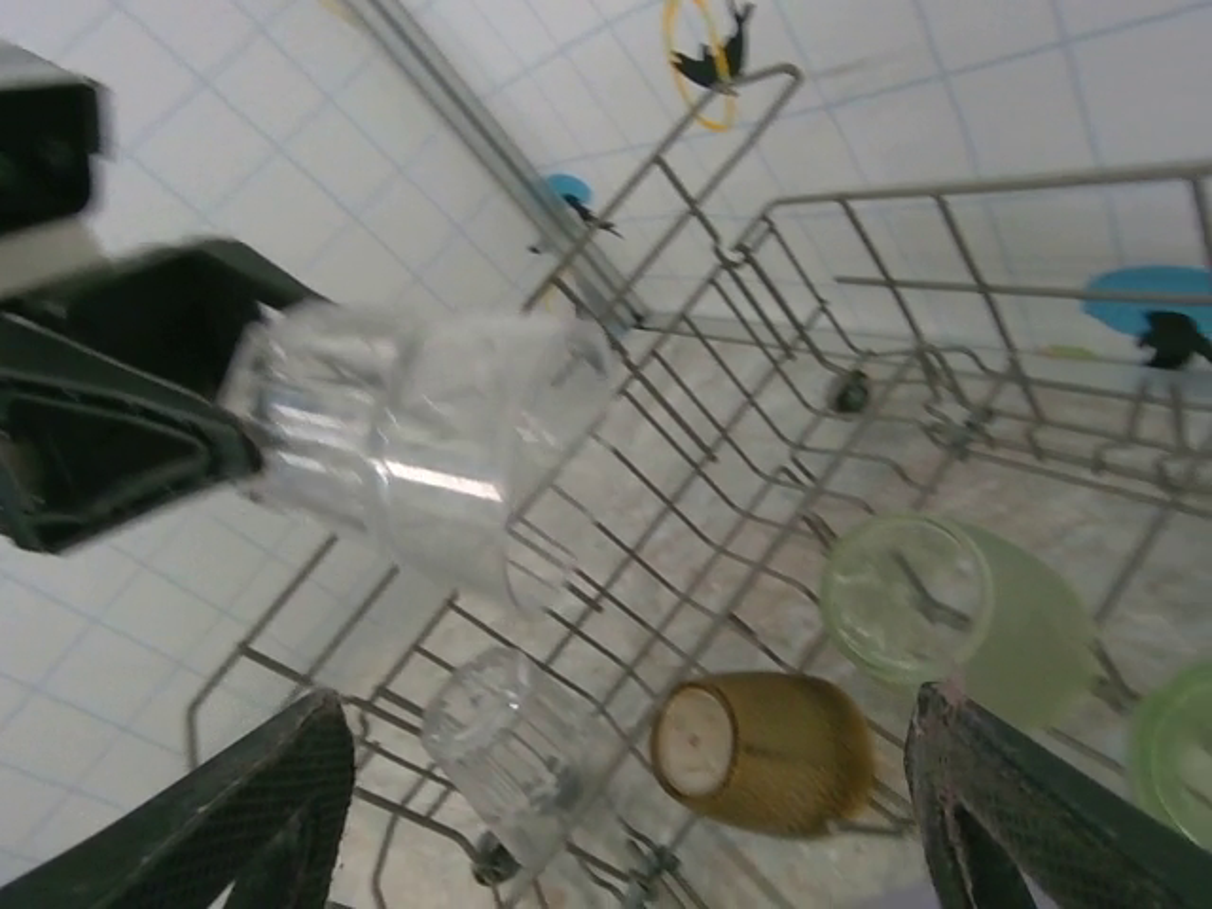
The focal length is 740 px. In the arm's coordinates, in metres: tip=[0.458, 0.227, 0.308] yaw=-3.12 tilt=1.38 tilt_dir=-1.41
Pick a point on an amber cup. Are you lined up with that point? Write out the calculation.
Amber cup: pixel (767, 752)
Where the gripper would land if lowered straight down: below the image
Gap right in the image ≈ -0.069 m
Gap up in the image ≈ 0.103 m
Image right, in the arm's axes = (cos(yaw), sin(yaw)) = (cos(-3.12), sin(-3.12)) = (-1.000, -0.022)
Image up, in the arm's axes = (-sin(yaw), cos(yaw)) = (0.022, -1.000)
Move = gap right · image right + gap up · image up = -0.069 · (-1.000, -0.022) + 0.103 · (0.022, -1.000) = (0.071, -0.101) m
Goal = tip + move = (0.458, 0.227) + (0.071, -0.101) = (0.529, 0.126) m
Distance to move = √(0.071² + (-0.101)²) = 0.123 m
Lined up (within 0.02 m)? 0.123 ≥ 0.02, so no
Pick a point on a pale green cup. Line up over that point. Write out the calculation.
Pale green cup: pixel (949, 606)
Where the gripper would land if lowered straight down: below the image
Gap right in the image ≈ 0.022 m
Gap up in the image ≈ 0.106 m
Image right, in the arm's axes = (cos(yaw), sin(yaw)) = (cos(-3.12), sin(-3.12)) = (-1.000, -0.022)
Image up, in the arm's axes = (-sin(yaw), cos(yaw)) = (0.022, -1.000)
Move = gap right · image right + gap up · image up = 0.022 · (-1.000, -0.022) + 0.106 · (0.022, -1.000) = (-0.020, -0.106) m
Goal = tip + move = (0.458, 0.227) + (-0.020, -0.106) = (0.438, 0.121) m
Distance to move = √((-0.020)² + (-0.106)²) = 0.108 m
Lined up before the move (within 0.02 m)? 0.108 ≥ 0.02, so no
